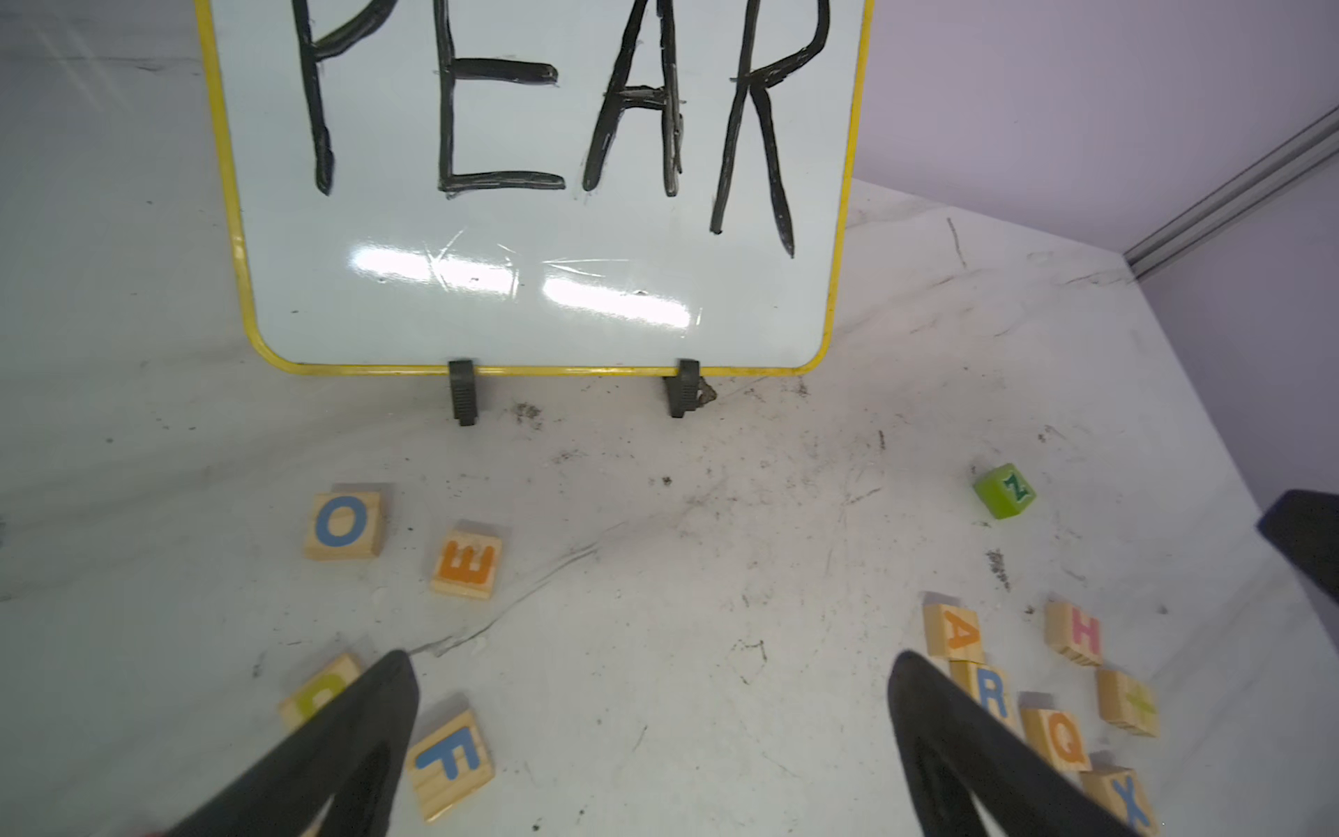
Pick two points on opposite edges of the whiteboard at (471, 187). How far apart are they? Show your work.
Real span ≈ 35.0 cm
Edge pixels: (224, 187), (846, 187)
Apparent span = 846 − 224 = 622 px
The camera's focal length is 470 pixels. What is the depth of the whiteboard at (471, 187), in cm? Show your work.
Distance from the camera = focal length × real span ÷ apparent span = 470 × 35.0 ÷ 622 = 26.4 cm
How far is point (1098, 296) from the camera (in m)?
0.545
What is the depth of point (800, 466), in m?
0.341
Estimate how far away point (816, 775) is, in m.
0.259
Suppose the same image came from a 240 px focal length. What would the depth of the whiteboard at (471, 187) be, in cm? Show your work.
Distance from the camera = focal length × real span ÷ apparent span = 240 × 35.0 ÷ 622 = 13.5 cm
